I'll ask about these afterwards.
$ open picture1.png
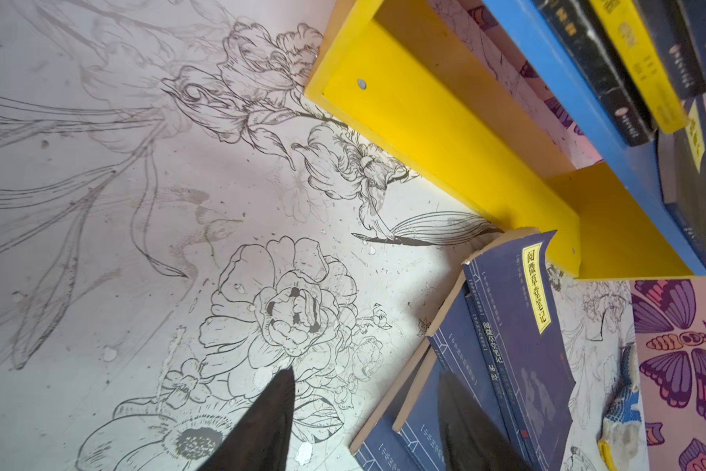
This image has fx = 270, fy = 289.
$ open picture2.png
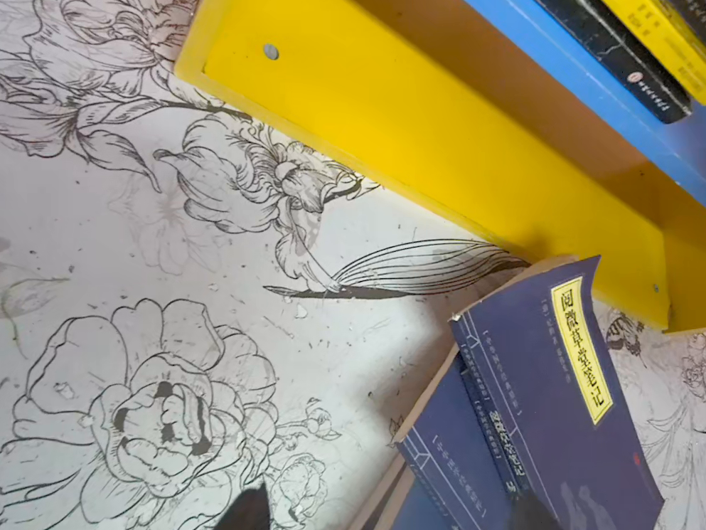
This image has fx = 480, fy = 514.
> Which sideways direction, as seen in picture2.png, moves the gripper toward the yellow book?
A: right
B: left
A
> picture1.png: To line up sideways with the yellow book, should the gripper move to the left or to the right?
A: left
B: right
B
